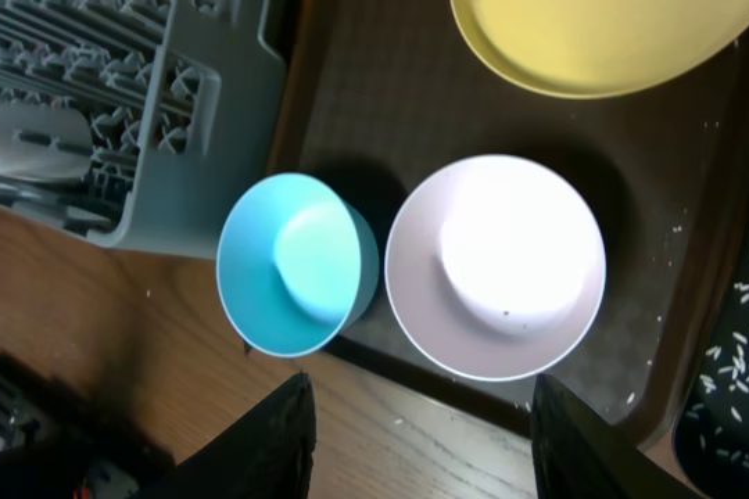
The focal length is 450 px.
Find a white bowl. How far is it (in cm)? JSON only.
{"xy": [497, 258], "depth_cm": 28.0}
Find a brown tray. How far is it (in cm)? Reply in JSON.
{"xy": [398, 106], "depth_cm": 31.9}
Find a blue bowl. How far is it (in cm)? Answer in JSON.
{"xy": [297, 265], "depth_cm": 34.5}
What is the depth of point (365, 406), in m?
0.320
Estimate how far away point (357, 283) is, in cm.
26.9
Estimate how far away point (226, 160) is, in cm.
33.6
